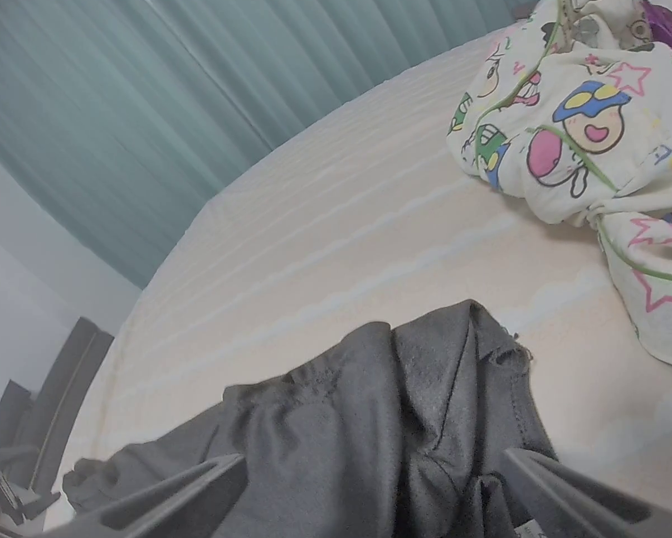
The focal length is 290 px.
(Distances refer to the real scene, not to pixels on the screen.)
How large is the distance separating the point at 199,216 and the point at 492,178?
118.8cm

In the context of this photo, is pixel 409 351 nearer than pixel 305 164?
Yes

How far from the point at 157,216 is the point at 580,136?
7.205ft

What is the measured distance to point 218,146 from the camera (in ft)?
4.954

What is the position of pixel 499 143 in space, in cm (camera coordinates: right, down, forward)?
(10.3, -8.5, 16.5)

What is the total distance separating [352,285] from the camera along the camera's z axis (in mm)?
234

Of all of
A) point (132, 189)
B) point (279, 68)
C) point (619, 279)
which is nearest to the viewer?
point (619, 279)

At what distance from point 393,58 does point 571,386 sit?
1.494 m

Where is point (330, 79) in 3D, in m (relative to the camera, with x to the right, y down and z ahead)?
(-0.040, -0.894, 1.259)

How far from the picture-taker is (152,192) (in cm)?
170.2

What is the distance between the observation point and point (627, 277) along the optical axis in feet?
0.286

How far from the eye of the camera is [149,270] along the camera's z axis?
2140mm

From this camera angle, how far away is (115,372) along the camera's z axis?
526 mm

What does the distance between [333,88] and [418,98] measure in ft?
3.116

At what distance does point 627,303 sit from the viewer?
0.095m

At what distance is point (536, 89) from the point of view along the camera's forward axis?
0.149m

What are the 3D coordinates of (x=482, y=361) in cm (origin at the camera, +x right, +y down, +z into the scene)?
(6.5, 4.0, 11.3)

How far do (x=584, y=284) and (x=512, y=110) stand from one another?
0.122 metres

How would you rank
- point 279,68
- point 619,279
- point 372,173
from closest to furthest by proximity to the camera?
point 619,279
point 372,173
point 279,68

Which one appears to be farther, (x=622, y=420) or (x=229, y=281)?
(x=229, y=281)

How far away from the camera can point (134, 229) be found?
6.197 ft

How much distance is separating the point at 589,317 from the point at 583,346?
0.017 metres

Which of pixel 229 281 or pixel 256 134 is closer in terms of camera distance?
pixel 229 281
